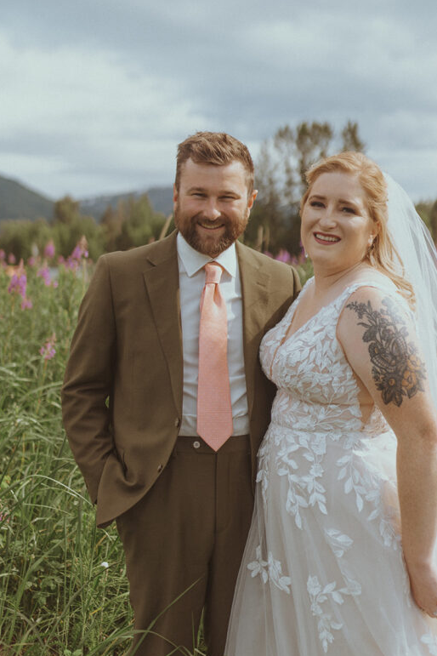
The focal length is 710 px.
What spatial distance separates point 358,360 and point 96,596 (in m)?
1.87

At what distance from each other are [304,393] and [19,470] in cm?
211

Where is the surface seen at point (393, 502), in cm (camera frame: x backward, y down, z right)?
(-218, 54, 55)

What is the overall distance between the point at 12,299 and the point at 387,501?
417 cm

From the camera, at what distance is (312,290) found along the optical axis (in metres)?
2.58

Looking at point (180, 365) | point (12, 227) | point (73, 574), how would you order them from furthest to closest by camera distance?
1. point (12, 227)
2. point (73, 574)
3. point (180, 365)

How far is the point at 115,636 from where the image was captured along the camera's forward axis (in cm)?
219

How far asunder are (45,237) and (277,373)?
50.1 ft

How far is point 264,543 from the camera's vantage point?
2.42 meters

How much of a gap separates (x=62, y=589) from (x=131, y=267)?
175 cm

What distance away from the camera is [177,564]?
8.03ft

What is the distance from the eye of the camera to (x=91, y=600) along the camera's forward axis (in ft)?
10.3

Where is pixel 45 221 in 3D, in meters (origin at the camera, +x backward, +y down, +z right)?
(-18.98, -2.83, -4.61)

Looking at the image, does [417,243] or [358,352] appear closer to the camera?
[358,352]

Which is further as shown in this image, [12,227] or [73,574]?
[12,227]

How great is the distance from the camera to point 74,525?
3530 millimetres

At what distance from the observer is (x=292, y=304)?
2669 mm

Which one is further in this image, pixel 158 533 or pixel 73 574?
pixel 73 574

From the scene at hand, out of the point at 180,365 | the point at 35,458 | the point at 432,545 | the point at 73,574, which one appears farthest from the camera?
the point at 35,458

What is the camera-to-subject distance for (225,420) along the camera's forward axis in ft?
8.03

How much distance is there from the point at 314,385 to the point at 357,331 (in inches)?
8.9

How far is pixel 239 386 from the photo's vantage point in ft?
8.27

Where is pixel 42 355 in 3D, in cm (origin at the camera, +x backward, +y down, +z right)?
(-508, 20, -127)
